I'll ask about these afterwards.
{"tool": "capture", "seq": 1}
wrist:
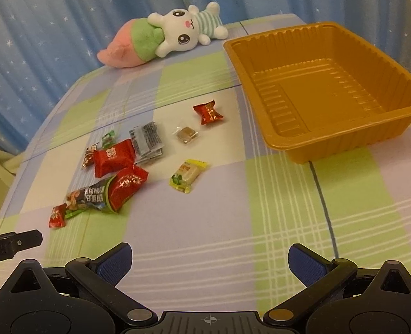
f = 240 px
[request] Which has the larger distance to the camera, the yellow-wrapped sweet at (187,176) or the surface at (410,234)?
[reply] the yellow-wrapped sweet at (187,176)
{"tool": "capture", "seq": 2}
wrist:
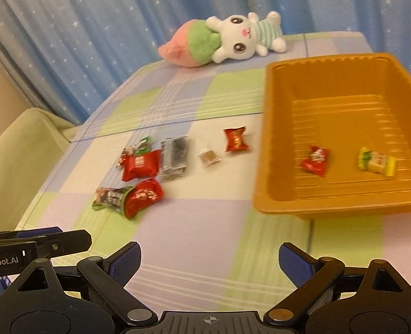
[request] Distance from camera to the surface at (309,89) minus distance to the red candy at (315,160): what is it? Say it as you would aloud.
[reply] nine centimetres
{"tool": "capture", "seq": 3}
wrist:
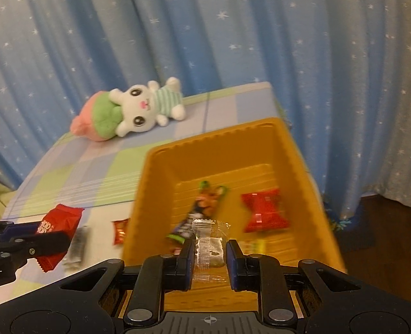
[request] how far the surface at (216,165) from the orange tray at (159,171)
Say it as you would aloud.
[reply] nine centimetres
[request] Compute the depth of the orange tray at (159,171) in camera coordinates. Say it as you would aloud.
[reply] thirty-eight centimetres
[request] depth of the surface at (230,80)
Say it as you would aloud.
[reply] seventy-three centimetres
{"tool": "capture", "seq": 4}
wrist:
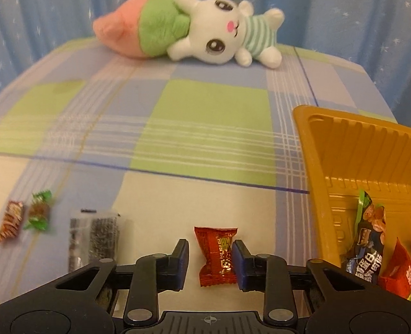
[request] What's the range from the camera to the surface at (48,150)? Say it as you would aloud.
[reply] twenty-six centimetres
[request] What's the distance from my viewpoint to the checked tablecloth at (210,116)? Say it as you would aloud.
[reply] twenty-nine centimetres
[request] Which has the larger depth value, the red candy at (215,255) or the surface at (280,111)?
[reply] the surface at (280,111)
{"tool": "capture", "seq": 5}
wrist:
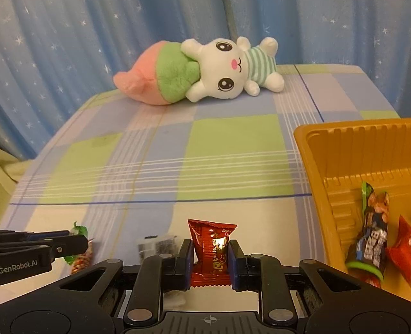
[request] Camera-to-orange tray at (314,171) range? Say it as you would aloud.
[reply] twenty-one centimetres
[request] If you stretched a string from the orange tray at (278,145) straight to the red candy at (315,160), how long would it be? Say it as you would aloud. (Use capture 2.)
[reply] five centimetres
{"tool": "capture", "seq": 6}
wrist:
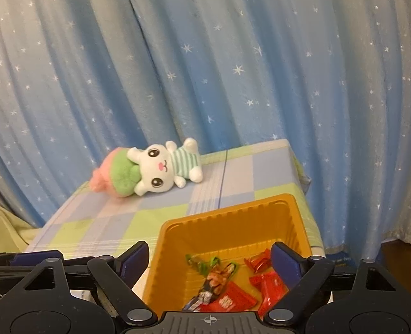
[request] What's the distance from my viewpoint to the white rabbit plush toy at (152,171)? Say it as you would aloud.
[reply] sixty centimetres
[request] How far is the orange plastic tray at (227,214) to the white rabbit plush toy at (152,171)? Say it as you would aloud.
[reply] twenty-nine centimetres
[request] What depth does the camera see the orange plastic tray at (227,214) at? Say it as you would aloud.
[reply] thirty-seven centimetres
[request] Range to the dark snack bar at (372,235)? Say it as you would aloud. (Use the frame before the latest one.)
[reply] eighteen centimetres
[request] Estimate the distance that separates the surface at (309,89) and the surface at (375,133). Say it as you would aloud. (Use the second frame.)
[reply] thirteen centimetres
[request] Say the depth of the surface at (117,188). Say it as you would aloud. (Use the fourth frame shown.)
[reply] twenty-two centimetres
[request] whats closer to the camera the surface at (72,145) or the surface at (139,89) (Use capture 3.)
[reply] the surface at (139,89)
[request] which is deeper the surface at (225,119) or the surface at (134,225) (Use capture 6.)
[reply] the surface at (225,119)
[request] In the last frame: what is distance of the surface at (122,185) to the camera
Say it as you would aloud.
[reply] sixty-one centimetres
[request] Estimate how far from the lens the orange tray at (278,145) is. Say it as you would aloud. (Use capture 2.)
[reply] twenty-six centimetres
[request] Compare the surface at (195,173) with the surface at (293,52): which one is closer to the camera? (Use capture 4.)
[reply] the surface at (195,173)
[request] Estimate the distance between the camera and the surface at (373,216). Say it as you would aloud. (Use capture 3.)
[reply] one hundred centimetres
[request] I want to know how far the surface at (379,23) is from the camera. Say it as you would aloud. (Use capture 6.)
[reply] forty-eight centimetres
